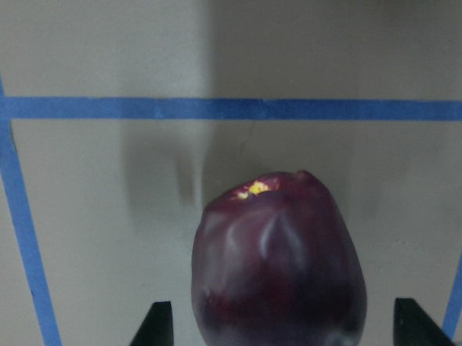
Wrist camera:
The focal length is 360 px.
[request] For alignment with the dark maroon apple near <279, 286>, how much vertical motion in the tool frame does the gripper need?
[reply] up by 2.1 cm
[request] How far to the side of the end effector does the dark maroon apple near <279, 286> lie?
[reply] left by 0.3 cm
